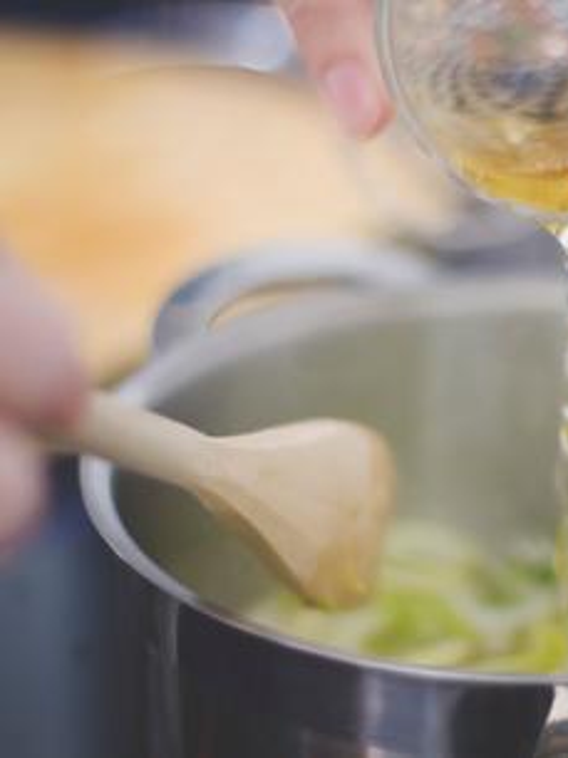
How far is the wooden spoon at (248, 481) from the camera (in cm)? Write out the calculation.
Edge pixels: (90, 393), (374, 572)
Actual size across the line of sight ≈ 8.3 cm
Size in pixels = √((374 - 90)² + (572 - 393)²) = 336 px
Focal length ≈ 2910 px
Depth = focal length × actual size / size in pixels = 2910 × 8.3 / 336 = 71.9 cm
